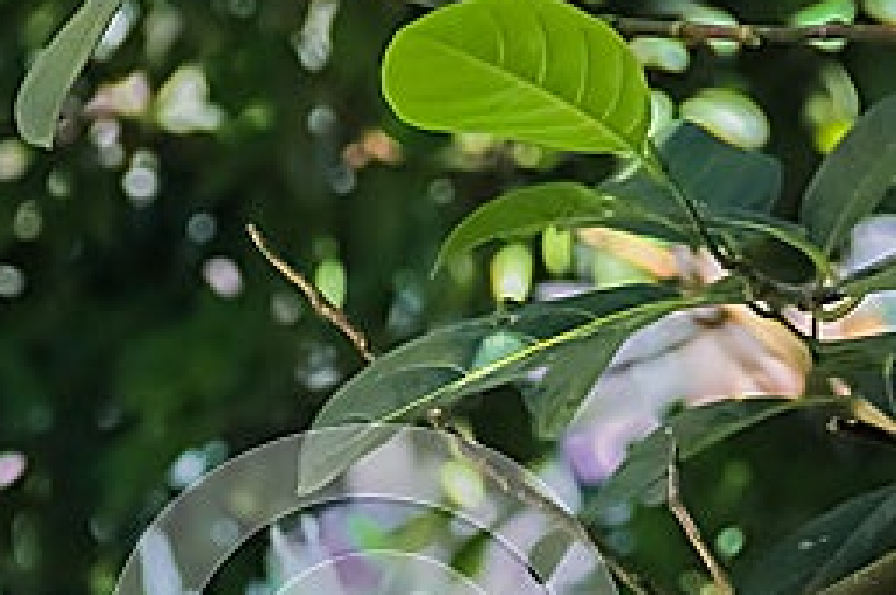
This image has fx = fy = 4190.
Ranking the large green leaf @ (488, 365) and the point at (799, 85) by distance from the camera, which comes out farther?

the point at (799, 85)

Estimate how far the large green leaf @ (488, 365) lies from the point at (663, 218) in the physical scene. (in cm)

roughly 8.9 centimetres

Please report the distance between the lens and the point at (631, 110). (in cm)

roughly 150.5 centimetres

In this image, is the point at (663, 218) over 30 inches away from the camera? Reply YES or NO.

YES

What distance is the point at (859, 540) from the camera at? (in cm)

roughly 177.3 centimetres

